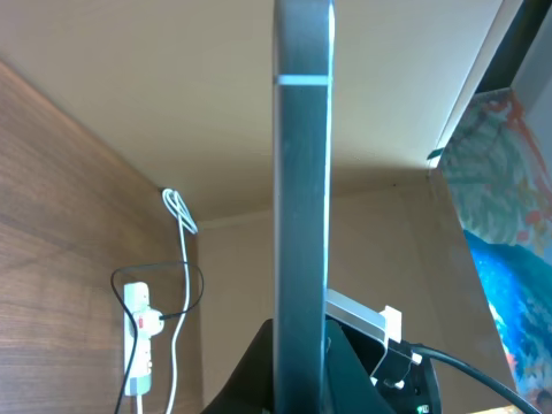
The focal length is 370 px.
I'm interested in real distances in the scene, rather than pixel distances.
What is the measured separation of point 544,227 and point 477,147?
0.674 meters

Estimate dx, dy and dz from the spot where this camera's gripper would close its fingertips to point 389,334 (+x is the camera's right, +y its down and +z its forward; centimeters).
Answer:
(5.2, 3.1, 9.2)

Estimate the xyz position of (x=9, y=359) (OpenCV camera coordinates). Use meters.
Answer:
(-0.326, 0.188, 0.481)

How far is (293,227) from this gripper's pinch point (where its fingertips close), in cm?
4.5

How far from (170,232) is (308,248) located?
3.140 ft

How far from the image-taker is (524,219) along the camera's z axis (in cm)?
226.5

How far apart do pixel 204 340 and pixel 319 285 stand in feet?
3.459

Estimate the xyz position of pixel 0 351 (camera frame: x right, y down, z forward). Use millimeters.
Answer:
(-330, 174, 472)

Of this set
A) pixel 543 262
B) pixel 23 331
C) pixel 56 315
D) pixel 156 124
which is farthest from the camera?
pixel 543 262

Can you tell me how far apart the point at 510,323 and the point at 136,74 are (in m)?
2.406

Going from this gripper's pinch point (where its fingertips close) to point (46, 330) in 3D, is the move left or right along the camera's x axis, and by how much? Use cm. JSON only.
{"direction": "left", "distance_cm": 32.6}

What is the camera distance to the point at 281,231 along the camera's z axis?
0.203 feet

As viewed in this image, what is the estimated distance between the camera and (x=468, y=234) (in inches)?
91.09

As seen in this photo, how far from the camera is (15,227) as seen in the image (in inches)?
20.67

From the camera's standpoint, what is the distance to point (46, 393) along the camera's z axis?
52.2 cm

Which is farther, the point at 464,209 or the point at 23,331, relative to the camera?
the point at 464,209

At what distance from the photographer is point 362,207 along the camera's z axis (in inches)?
42.04

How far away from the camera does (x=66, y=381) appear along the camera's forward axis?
0.559 metres

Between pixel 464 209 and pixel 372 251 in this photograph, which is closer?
pixel 372 251

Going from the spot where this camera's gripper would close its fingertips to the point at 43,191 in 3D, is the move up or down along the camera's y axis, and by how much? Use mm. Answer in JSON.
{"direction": "up", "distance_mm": 57}

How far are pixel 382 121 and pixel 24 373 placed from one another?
0.764 m

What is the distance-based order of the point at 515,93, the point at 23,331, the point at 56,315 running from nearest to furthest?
1. the point at 23,331
2. the point at 56,315
3. the point at 515,93

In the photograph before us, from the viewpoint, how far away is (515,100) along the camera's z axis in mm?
2540

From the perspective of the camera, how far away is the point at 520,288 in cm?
216.2

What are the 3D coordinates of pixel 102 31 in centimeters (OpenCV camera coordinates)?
(-23.6, -24.0, 52.7)

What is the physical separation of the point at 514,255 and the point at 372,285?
1.755 meters

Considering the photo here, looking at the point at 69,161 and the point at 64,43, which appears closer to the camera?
the point at 64,43
